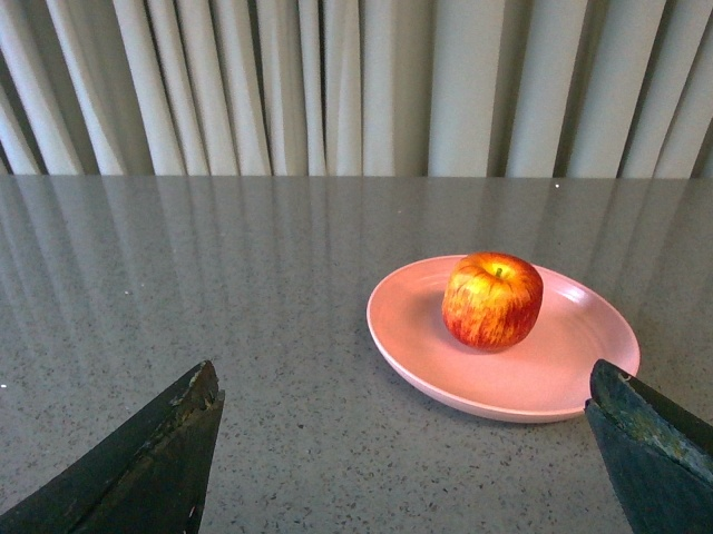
What is the forward (approach-axis) distance from the jaw tips to the apple?
~170 millimetres.

What is the forward (approach-axis) distance from the jaw tips to the plate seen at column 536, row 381?
~153 millimetres.

You're trying to reach the apple. Move left or right?
Right.

